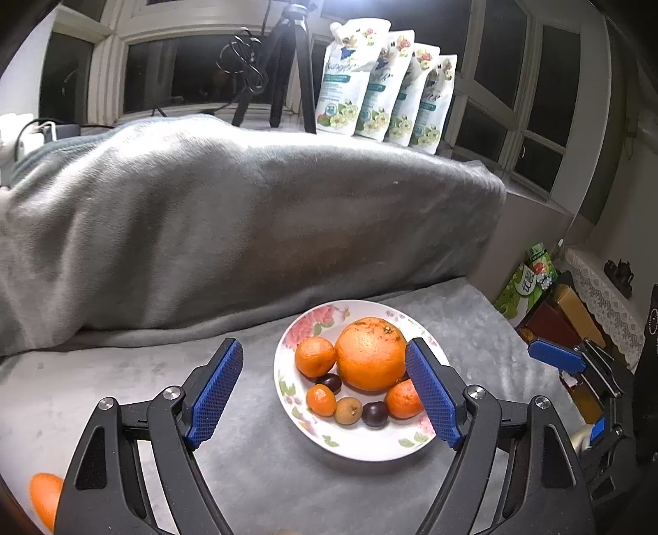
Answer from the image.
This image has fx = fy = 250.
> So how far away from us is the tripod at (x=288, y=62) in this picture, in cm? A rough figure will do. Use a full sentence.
The tripod at (x=288, y=62) lies at roughly 21 cm from the camera.
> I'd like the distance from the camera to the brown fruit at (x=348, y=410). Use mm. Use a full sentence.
The estimated depth of the brown fruit at (x=348, y=410) from the camera is 190 mm.
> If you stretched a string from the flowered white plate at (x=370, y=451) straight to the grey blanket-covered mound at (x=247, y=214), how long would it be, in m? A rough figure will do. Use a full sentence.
The estimated distance from the grey blanket-covered mound at (x=247, y=214) to the flowered white plate at (x=370, y=451) is 0.21 m.
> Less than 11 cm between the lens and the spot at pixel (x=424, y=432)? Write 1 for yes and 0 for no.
0
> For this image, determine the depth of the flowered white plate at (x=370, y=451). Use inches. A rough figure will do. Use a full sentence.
The flowered white plate at (x=370, y=451) appears at a camera distance of 6 in.
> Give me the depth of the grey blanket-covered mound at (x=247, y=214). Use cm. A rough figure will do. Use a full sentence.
From the viewpoint of this photo, the grey blanket-covered mound at (x=247, y=214) is 19 cm away.
